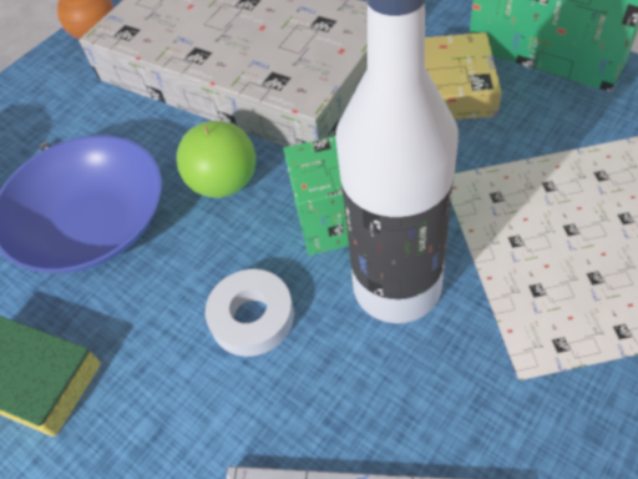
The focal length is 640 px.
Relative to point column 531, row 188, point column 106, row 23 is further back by 11 centimetres.
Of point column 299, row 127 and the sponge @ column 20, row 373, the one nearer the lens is the sponge @ column 20, row 373.
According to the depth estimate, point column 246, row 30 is 67 centimetres from the camera.
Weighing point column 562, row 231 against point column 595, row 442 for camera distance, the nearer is point column 595, row 442.
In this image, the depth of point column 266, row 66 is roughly 64 centimetres.
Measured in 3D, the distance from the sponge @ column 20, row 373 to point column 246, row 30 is 40 centimetres.
